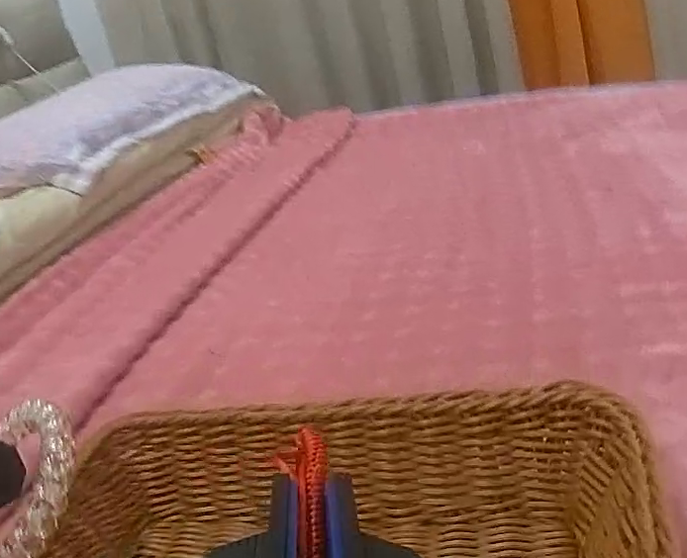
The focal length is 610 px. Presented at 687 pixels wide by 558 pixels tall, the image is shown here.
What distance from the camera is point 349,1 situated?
1.78m

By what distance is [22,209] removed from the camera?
0.70 m

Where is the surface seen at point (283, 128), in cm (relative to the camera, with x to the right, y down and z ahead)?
(-12.4, -32.4, 127.5)

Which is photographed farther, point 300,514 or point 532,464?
point 532,464

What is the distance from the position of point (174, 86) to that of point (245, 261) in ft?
2.09

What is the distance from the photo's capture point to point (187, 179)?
99.0cm

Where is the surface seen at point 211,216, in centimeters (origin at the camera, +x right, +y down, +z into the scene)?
(-18.1, -8.9, 83.1)

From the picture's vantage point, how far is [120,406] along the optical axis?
45.2cm

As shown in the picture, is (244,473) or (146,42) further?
(146,42)

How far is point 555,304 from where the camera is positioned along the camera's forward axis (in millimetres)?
441

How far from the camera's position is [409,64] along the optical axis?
1829mm

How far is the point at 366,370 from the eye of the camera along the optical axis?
16.63 inches

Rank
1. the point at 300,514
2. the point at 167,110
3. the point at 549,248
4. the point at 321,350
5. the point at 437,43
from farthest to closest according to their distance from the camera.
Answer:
the point at 437,43, the point at 167,110, the point at 549,248, the point at 321,350, the point at 300,514

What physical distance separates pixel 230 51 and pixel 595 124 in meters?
1.43

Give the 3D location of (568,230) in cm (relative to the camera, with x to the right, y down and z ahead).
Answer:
(21.5, -5.0, 55.7)

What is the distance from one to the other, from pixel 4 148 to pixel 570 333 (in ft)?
2.72

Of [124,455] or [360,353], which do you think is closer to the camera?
[124,455]

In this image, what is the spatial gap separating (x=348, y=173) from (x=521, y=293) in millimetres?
497

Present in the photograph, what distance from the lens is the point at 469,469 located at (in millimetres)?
273

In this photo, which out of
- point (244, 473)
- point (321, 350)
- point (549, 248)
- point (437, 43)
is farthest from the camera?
point (437, 43)

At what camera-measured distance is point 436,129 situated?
1.08m

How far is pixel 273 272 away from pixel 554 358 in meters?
0.33

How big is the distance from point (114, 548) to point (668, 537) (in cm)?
27.1
